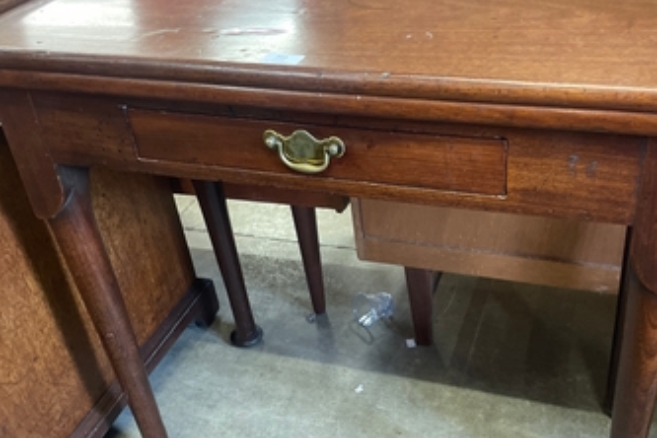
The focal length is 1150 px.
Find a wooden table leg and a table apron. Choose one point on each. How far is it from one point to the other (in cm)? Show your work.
Wooden table leg: at (648, 334), depth ≈ 125.1 cm
Table apron: at (360, 166), depth ≈ 122.8 cm
Offset in the image plane ≈ 36.2 cm
Depth offset = 125.1 - 122.8 = 2.3 cm
Distance = √(offset in the image plane² + depth offset²) = √(36.2² + 2.3²) = 36.3 cm
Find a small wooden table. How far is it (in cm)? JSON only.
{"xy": [395, 117], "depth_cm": 116.9}
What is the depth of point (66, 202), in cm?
140.3
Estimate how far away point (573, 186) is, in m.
1.164
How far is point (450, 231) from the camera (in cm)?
173.9
